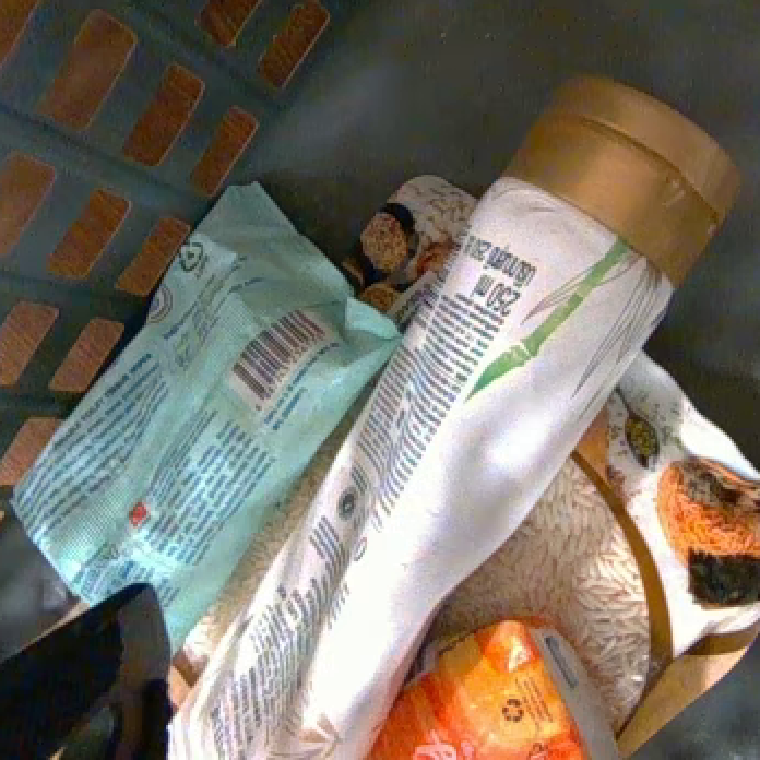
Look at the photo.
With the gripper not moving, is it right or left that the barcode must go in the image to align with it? right
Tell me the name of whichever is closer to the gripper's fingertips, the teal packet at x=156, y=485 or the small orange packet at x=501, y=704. small orange packet
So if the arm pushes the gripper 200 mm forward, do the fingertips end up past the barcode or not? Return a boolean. True
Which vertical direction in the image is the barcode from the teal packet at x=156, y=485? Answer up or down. up
